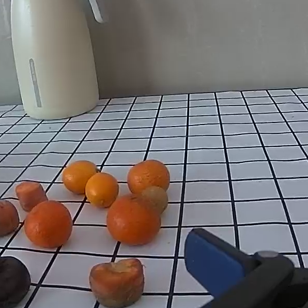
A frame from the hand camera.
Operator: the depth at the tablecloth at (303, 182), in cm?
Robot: That's 36.5 cm.
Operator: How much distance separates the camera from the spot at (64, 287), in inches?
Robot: About 10.0 in.
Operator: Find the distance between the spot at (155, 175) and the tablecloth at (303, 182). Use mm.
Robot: Around 150 mm, point to point.
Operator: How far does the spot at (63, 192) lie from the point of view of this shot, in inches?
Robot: That's 15.1 in.
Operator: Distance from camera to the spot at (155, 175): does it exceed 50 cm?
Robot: No.
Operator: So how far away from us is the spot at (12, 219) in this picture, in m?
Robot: Estimated at 0.314 m.
